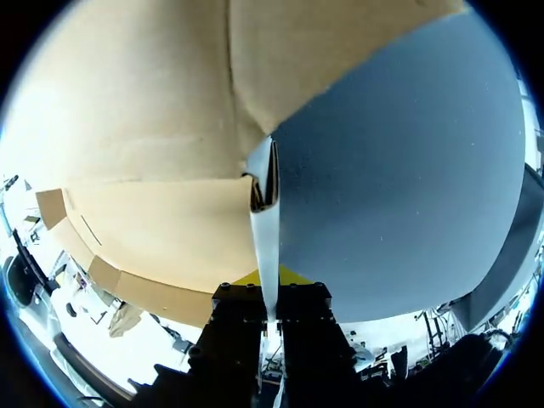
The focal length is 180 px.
In this image, which is closer: the surface at (x=419, y=233) or the surface at (x=336, y=106)?
=> the surface at (x=336, y=106)
Could you estimate how far the surface at (x=336, y=301) is from the camera (millimetres)? No need to be exact. Say it as you would aloud.
=> one hundred ninety-nine millimetres
Camera-to-surface at (x=419, y=218) range (millimetres)? No need to be exact. Say it as you would aloud.
=> one hundred thirty-one millimetres
Estimate, in the real 3D scene, the distance from the surface at (x=419, y=218) to the surface at (x=356, y=195). Measure in millimetres. No need to be exact. Say it as you would aloud.
=> seventy-six millimetres
Find the depth of the surface at (x=153, y=235). Measure in millimetres. No need to be exact. Say it as you would aloud.
=> one hundred thirty-eight millimetres
For this image, determine the depth of the surface at (x=351, y=129). Measure in millimetres. No need to be exact. Say it as you would aloud.
=> one hundred eighteen millimetres
Find the depth of the surface at (x=356, y=195). Measure in millimetres. No need to be exact. Say it as you would aloud.
=> one hundred thirty-eight millimetres
